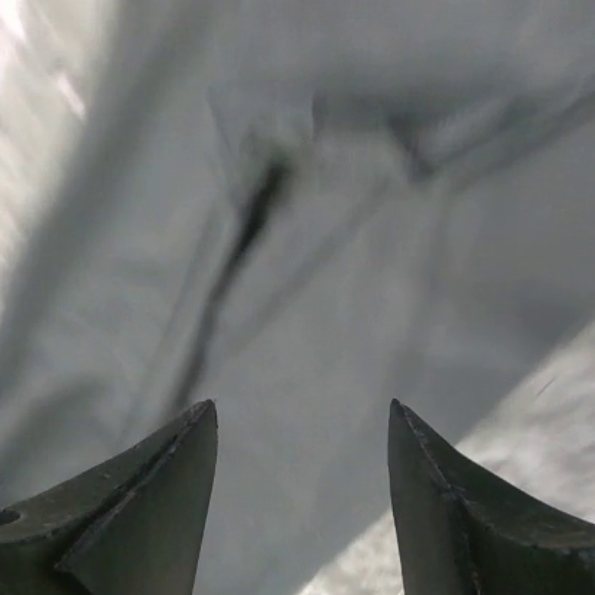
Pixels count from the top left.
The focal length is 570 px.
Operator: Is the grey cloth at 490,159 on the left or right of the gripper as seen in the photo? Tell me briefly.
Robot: Should be right.
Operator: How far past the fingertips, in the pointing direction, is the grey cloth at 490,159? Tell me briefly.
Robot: Something like 10 cm.
